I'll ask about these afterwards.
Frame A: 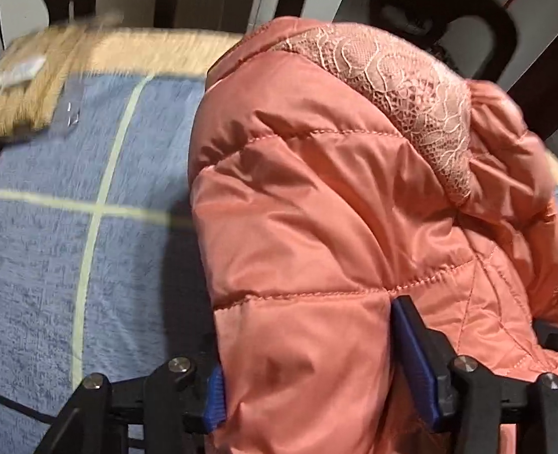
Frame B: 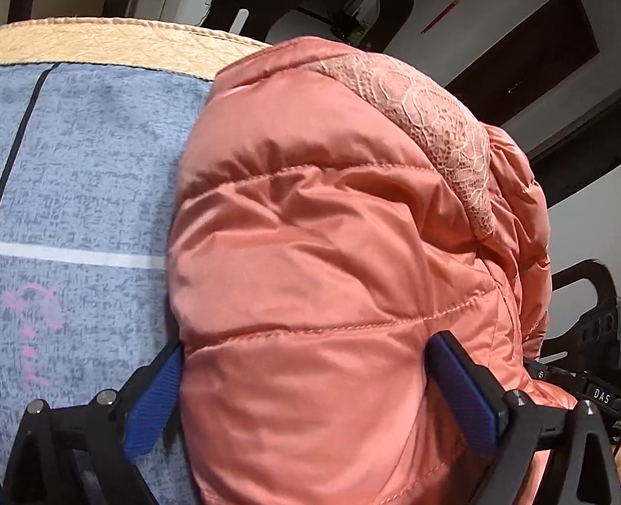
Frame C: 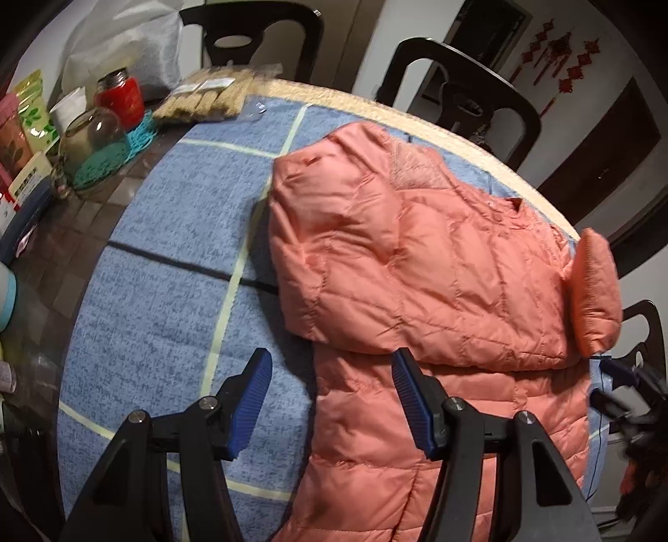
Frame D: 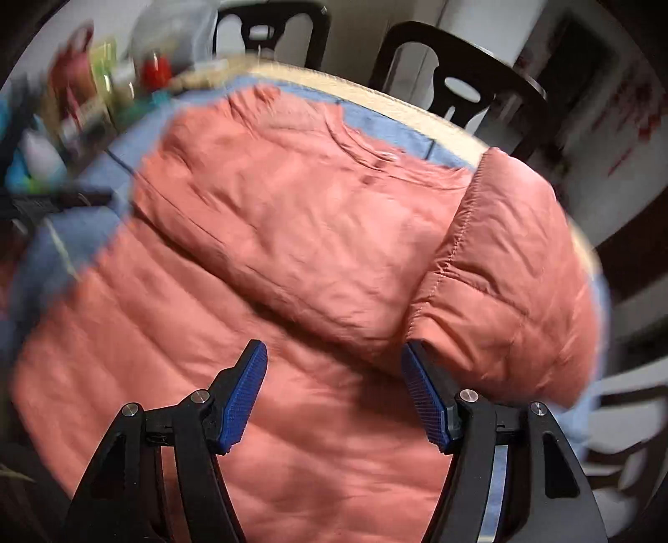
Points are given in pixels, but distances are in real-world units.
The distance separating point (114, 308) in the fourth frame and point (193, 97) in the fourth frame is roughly 42 centimeters.
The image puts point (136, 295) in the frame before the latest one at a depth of 16 centimeters.
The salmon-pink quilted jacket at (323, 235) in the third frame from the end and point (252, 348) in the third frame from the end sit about 4 centimeters from each other.
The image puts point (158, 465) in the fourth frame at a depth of 5 centimeters.
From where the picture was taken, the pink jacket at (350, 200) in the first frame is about 10 centimeters away.
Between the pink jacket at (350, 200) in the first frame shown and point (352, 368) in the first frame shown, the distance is 6 centimeters.
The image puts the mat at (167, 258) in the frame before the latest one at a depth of 18 centimeters.
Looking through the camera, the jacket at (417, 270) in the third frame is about 18 centimeters away.
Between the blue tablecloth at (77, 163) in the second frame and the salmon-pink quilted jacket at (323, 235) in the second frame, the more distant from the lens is the blue tablecloth.
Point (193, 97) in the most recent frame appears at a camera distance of 34 centimeters.
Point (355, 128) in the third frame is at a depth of 23 centimeters.
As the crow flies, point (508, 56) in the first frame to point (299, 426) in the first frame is 57 centimeters.
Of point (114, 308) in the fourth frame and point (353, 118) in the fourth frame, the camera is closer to point (114, 308) in the fourth frame.
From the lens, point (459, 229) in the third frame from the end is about 11 centimeters away.
